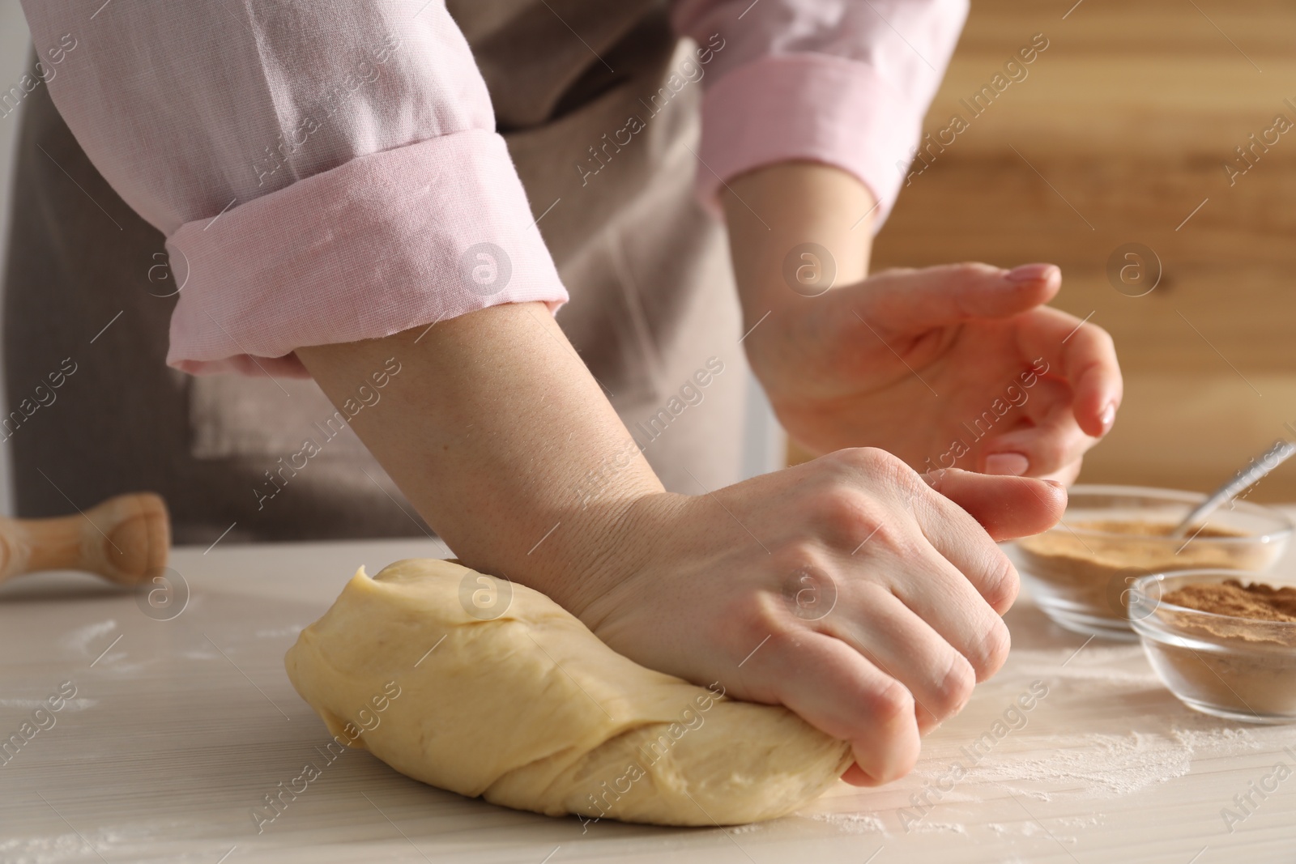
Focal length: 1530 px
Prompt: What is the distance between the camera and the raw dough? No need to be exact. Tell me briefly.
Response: 22 in.

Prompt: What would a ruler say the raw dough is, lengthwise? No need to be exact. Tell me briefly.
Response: 8 in, roughly.

